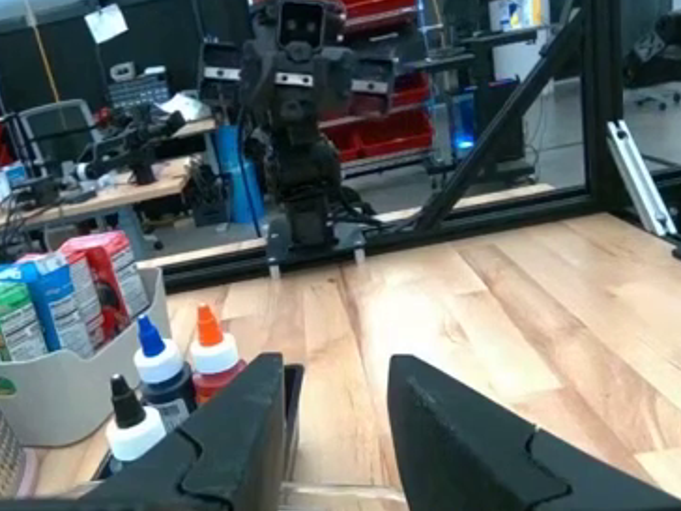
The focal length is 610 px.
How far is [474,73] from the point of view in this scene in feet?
13.407

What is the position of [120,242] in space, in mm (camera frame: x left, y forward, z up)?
(211, 565, 13)

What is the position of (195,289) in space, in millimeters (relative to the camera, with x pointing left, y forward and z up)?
(188, 768, -44)

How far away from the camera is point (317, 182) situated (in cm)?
74.7

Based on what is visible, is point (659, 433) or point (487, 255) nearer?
point (659, 433)

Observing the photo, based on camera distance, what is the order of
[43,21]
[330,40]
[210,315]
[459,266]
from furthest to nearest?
[43,21] → [459,266] → [330,40] → [210,315]

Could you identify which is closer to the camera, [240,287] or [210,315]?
[210,315]

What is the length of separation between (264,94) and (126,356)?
26.8cm

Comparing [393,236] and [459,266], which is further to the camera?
[393,236]

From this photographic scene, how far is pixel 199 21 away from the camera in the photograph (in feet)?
15.176

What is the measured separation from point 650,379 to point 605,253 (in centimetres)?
25.0

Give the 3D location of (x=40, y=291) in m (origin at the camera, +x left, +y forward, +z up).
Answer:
(0.245, 0.472, -0.029)

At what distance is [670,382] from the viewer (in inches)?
16.56

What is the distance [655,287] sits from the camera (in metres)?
0.563

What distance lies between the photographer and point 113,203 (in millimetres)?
2015

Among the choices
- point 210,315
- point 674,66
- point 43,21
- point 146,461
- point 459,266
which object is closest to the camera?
point 146,461

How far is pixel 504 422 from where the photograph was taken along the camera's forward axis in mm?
78

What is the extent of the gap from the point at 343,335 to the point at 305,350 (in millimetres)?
39

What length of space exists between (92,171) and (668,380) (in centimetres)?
206.4

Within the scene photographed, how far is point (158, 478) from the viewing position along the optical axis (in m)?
0.061

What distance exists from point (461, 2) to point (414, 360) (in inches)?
179.90

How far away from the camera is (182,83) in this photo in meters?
4.705

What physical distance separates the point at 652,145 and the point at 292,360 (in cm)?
439.5
